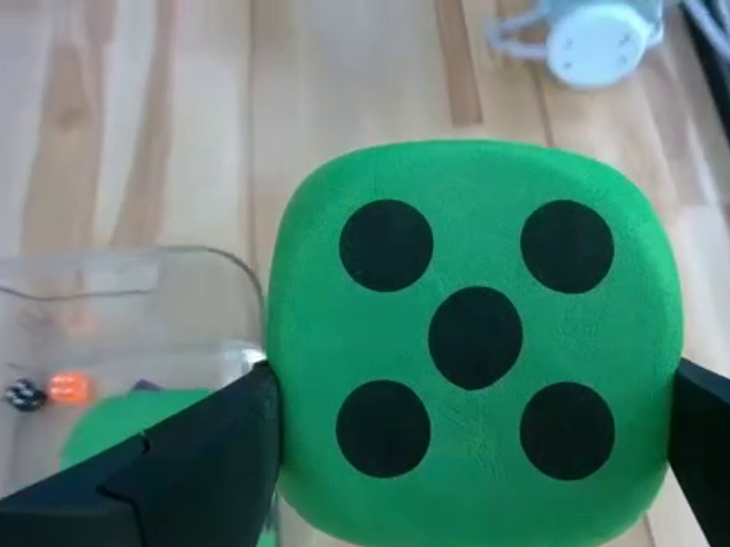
Question: Would the green die near column 475, row 312 need a longer hook than the orange die near column 69, row 385 to pull it in to the camera?
Answer: no

Question: If every pixel's x is replaced by image width minus x, does the orange die near column 69, row 385 then sit to the left or right of the green die near column 475, row 312?
Answer: right

Question: In the camera image, if the gripper moves a little to the left, is it moving toward or away from the orange die near column 69, row 385?
Answer: toward

Question: Adding atmospheric haze in post, where far objects fade toward gray, which of the green die near column 475, row 312 or the orange die near column 69, row 385 would fade more toward gray?
Answer: the orange die

Question: To move the green die near column 475, row 312 toward the frame edge it is already nearest, should the wrist yaw left or right?
Answer: left

